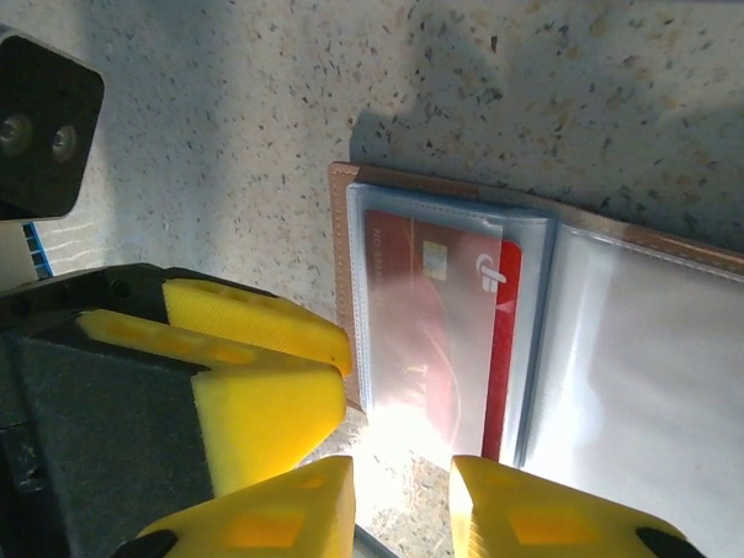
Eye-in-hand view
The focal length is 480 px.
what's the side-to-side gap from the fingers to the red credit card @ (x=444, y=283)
0.5 in right
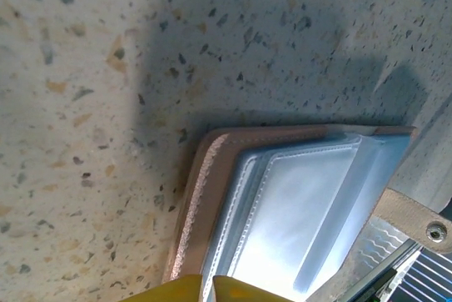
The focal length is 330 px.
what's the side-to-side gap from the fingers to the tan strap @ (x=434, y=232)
5.0 in right
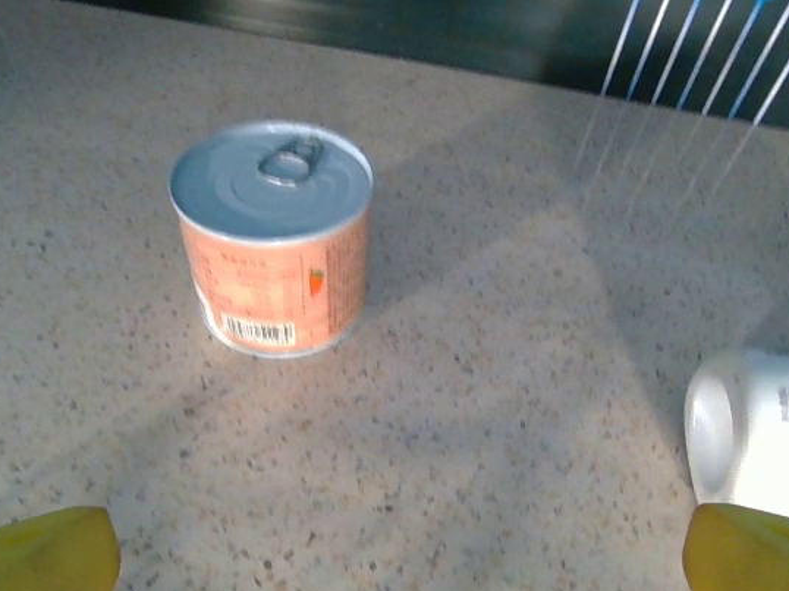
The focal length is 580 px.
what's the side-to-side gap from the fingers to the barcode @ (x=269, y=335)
2.0 in left
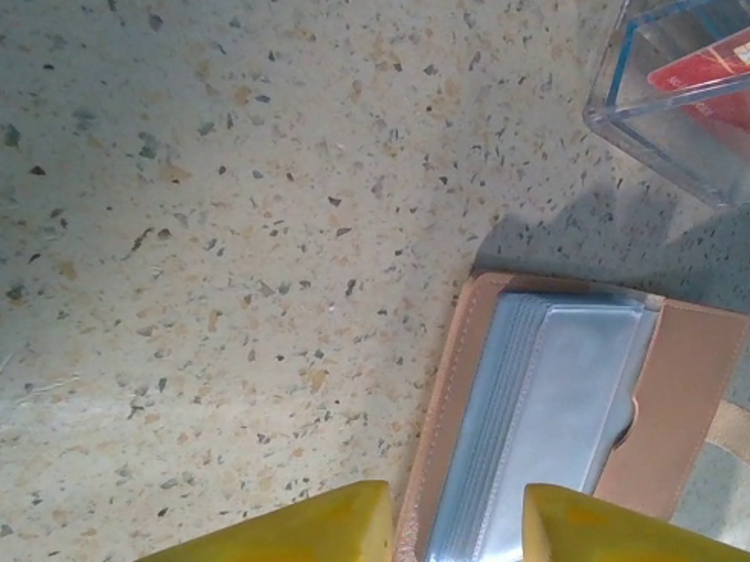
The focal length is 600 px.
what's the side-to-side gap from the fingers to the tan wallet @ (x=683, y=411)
3.8 in right
